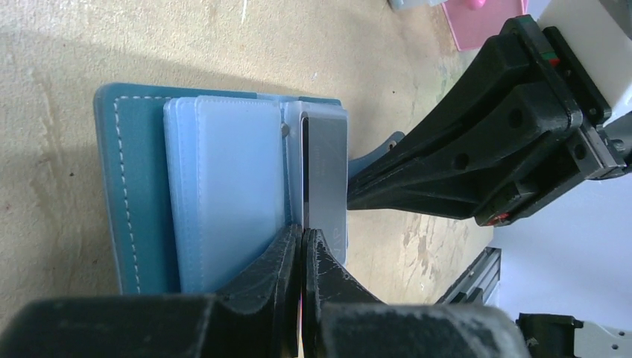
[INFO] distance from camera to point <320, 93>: 20.1 cm.
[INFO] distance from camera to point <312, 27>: 19.2 cm.
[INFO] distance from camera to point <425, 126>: 17.3 cm.
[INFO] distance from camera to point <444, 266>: 42.3 cm.
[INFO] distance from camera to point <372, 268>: 26.7 cm.
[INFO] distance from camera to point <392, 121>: 28.0 cm.
